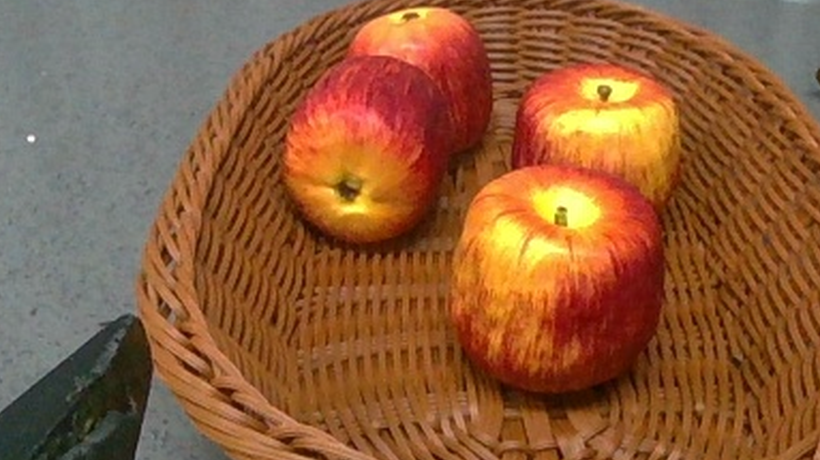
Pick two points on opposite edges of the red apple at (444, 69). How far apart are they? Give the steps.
Physical size ~ 6.6 cm
Endpoints: (386, 16), (492, 113)
Apparent size = sqrt((492 - 386)**2 + (113 - 16)**2) = 144 px
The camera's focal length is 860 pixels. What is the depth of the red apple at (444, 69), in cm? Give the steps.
Depth = focal length * physical size / apparent size = 860 * 6.6 / 144 = 39.4 cm
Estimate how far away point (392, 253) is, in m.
0.349
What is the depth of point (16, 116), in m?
0.472
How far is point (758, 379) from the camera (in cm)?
28.2
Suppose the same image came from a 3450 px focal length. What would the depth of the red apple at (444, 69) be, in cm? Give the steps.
Depth = focal length * physical size / apparent size = 3450 * 6.6 / 144 = 158.1 cm
